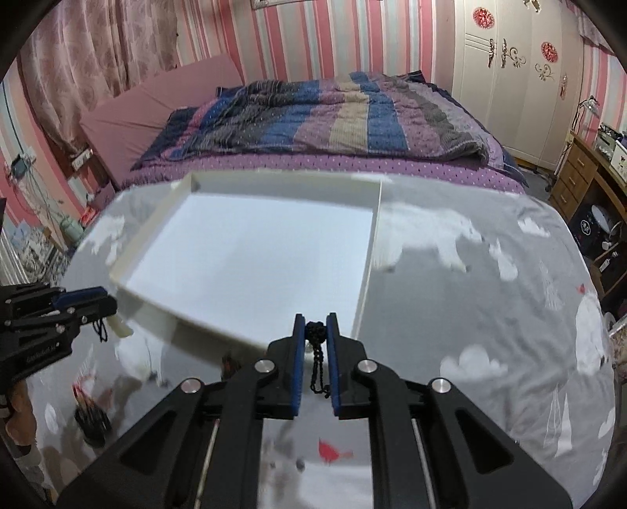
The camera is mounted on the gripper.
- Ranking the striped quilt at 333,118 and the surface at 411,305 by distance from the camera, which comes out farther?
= striped quilt at 333,118
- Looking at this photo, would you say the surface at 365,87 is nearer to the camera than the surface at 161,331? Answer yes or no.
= no
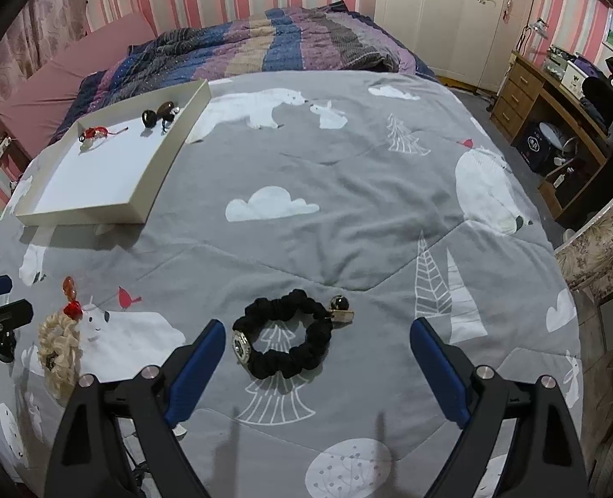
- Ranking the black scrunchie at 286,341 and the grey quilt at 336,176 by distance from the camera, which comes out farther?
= grey quilt
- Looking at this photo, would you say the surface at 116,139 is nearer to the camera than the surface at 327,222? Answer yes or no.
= no
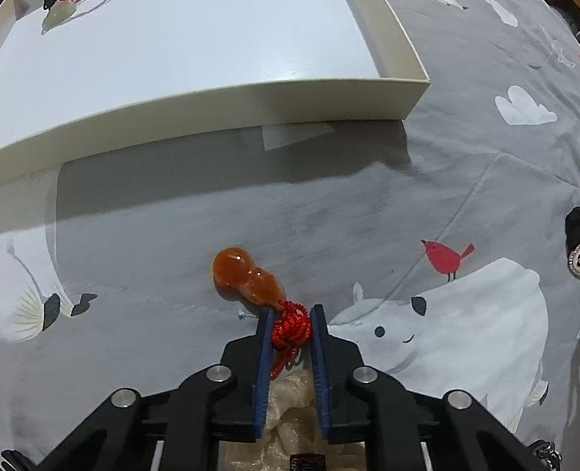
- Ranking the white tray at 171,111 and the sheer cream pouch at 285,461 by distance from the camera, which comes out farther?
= white tray
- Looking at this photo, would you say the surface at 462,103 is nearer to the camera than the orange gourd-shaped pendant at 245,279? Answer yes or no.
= no
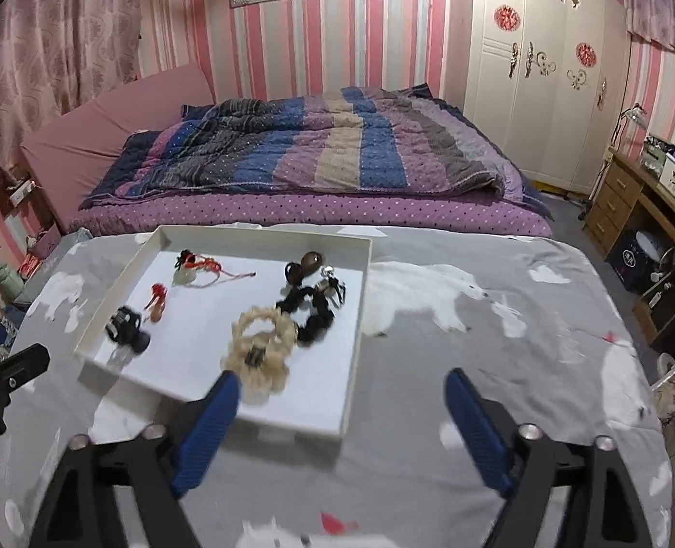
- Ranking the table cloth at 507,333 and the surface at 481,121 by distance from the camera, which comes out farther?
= surface at 481,121
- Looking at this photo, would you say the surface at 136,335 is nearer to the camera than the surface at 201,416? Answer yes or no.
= no
